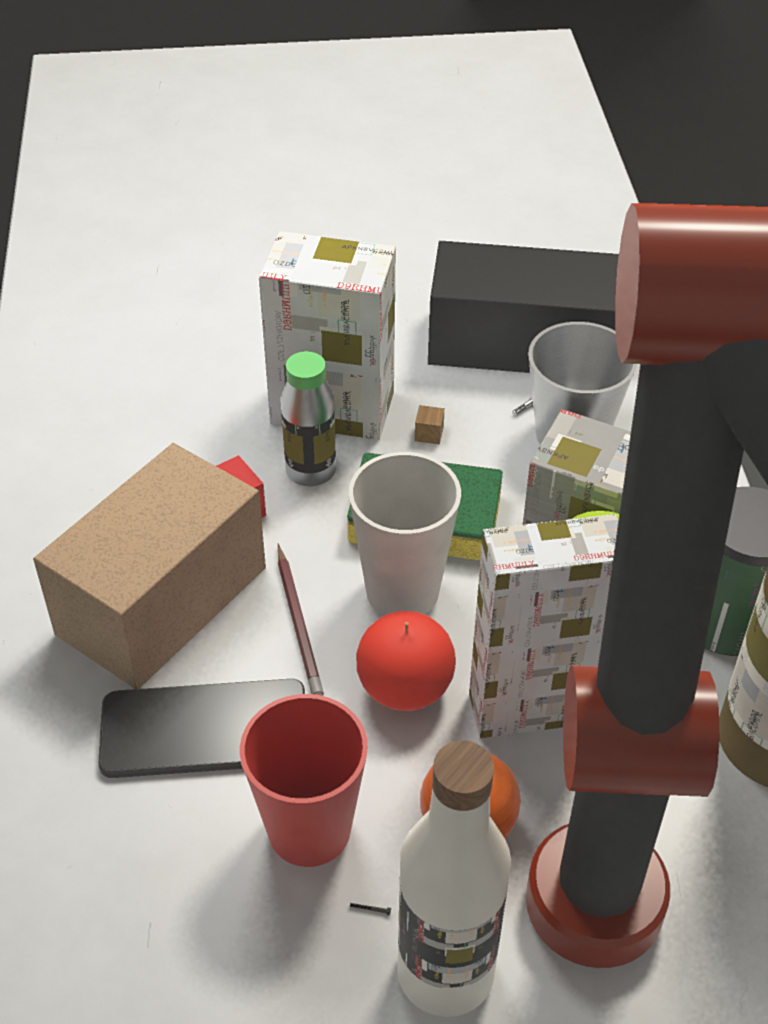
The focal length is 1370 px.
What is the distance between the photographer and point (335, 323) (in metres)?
1.074

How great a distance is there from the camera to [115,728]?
3.127 ft

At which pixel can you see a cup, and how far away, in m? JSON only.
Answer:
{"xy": [404, 504], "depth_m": 1.021}

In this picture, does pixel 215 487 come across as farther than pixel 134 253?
No

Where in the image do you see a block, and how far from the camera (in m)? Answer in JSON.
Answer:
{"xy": [429, 424], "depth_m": 1.141}

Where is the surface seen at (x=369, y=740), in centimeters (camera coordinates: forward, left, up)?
(95.7, 1.0, -15.9)

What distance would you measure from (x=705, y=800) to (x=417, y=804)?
19.4 cm

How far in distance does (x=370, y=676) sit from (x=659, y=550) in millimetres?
352

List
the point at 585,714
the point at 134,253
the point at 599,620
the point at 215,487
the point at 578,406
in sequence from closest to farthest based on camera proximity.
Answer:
the point at 585,714
the point at 599,620
the point at 215,487
the point at 578,406
the point at 134,253

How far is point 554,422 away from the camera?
1070 mm

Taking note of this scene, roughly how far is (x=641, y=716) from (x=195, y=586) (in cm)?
40.1

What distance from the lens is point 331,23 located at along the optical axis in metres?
3.319

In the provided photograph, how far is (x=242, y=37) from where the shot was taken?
128.80 inches

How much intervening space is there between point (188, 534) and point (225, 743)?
0.148 m

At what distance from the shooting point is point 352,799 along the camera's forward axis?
33.21 inches

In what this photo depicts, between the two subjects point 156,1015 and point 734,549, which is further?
point 734,549

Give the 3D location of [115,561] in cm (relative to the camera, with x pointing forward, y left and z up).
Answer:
(95.1, 18.6, -3.4)

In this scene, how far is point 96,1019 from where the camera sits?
82.3 cm

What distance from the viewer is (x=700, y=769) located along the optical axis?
0.697m
